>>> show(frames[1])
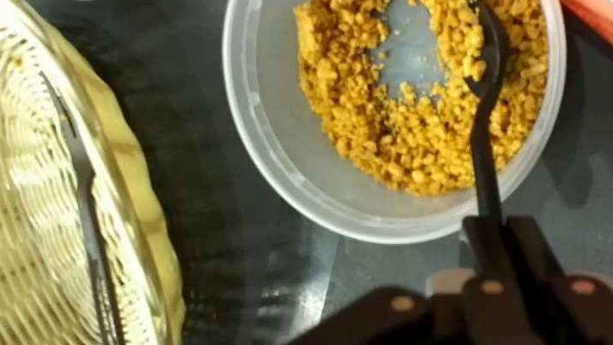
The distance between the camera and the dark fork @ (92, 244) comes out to 30 cm.
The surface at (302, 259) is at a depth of 28 cm.
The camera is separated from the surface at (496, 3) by 20 cm.
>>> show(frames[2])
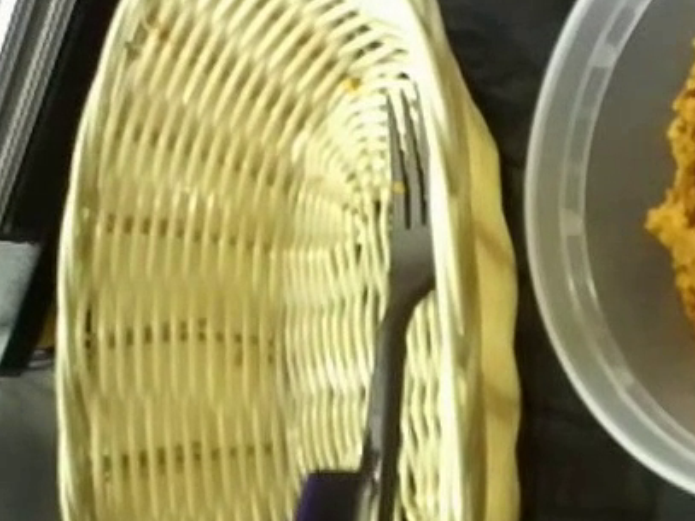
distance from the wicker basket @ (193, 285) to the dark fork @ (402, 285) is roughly 8 cm
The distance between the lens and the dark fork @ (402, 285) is 32 cm.
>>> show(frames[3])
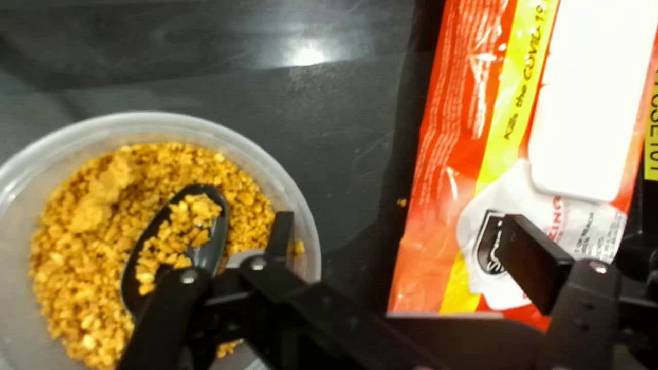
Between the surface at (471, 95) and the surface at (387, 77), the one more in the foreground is the surface at (471, 95).
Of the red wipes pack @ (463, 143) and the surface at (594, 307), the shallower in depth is the surface at (594, 307).
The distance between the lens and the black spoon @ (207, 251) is 16 cm.
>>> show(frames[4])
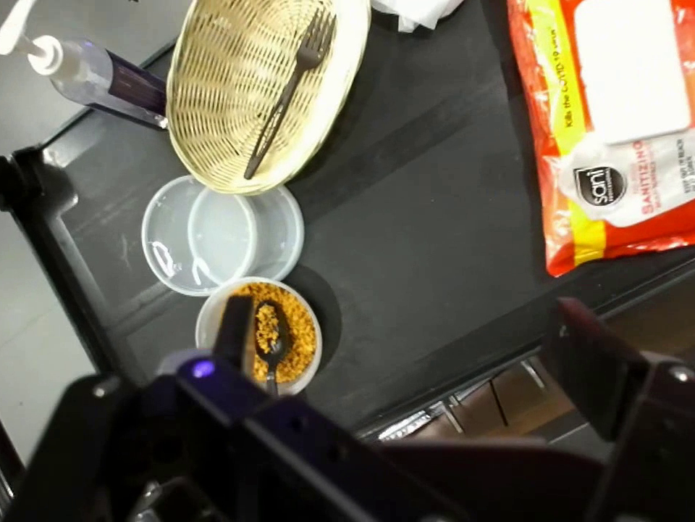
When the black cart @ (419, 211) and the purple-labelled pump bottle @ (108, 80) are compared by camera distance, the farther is the black cart.
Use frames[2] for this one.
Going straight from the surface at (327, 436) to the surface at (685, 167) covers 14 cm.
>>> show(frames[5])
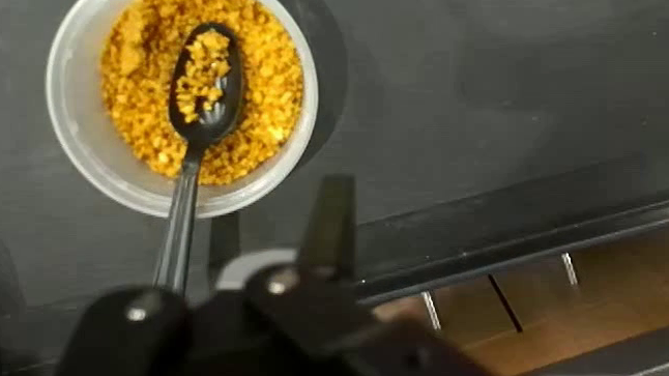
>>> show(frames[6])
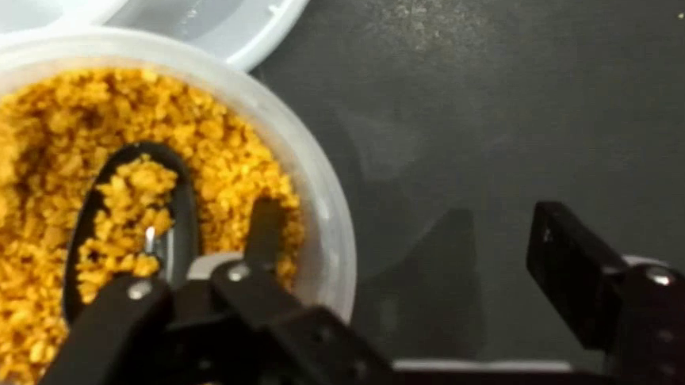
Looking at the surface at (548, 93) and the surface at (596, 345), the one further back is the surface at (548, 93).
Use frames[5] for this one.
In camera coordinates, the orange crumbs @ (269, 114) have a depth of 37 cm.
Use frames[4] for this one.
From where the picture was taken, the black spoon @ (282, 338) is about 49 cm away.
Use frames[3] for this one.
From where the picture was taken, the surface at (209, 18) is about 17 cm away.
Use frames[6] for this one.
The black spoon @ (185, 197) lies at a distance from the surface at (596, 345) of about 11 cm.
